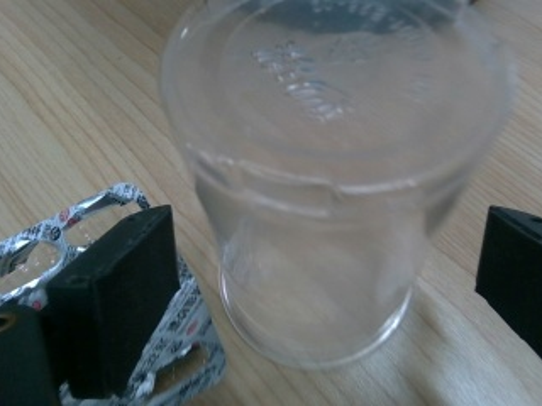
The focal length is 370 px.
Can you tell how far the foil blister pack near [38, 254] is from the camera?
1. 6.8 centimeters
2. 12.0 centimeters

2.

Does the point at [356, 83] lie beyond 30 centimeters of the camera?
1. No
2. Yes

1.

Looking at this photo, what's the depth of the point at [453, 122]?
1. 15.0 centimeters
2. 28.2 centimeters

1.

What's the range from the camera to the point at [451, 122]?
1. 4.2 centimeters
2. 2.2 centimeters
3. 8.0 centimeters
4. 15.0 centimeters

4.

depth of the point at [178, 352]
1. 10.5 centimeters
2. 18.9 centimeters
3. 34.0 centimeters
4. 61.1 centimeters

1.

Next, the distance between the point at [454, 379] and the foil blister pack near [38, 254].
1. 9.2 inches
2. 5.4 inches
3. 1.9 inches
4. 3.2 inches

2.

